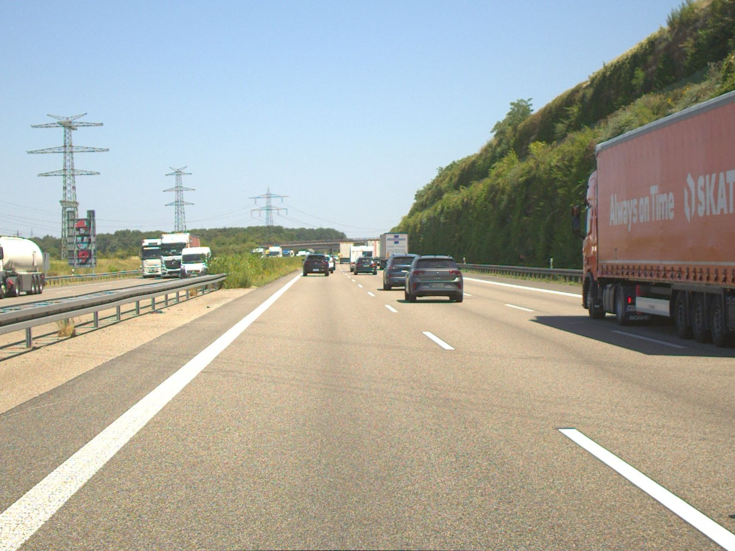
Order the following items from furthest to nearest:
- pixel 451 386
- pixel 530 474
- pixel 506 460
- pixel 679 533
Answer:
1. pixel 451 386
2. pixel 506 460
3. pixel 530 474
4. pixel 679 533

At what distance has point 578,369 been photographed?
68.3ft

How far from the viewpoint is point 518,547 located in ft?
27.1

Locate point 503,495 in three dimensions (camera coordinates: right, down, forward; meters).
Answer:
(0.86, 1.39, 10.03)

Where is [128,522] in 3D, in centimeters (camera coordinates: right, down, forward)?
(-135, 139, 891)

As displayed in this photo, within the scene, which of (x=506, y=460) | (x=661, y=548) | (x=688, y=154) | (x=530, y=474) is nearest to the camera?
(x=661, y=548)

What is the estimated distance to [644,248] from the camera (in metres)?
32.6

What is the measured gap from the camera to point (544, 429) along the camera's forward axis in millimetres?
13789

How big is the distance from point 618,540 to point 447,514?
1167 millimetres

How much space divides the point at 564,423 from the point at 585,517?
5136 millimetres

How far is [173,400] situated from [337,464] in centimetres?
520

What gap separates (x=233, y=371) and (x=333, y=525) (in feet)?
38.1

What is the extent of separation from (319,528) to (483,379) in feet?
35.1

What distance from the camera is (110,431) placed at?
1342 centimetres

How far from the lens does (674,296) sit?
31.2 metres

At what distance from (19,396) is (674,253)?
632 inches

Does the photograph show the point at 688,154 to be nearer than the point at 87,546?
No

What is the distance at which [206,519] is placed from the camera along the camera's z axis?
29.8 ft

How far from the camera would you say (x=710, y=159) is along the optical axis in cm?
2675

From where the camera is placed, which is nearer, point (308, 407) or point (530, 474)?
point (530, 474)

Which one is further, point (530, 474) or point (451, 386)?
point (451, 386)

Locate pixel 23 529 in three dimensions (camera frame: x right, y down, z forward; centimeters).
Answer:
(-190, 140, 869)

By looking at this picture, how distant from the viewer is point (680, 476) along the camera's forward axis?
10.9m
